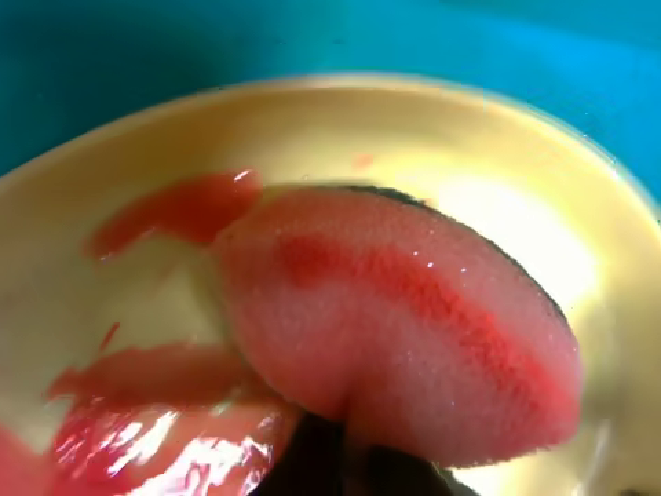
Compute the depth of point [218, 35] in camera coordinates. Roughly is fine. 3in.
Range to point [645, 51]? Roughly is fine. 4in.
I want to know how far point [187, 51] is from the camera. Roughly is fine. 3in.
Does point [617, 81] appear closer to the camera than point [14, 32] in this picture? No.
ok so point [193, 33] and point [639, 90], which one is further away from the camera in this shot Point [639, 90].
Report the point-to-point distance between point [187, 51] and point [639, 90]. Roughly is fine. 4in.
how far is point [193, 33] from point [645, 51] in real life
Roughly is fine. 4in.
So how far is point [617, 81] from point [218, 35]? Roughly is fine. 4in.
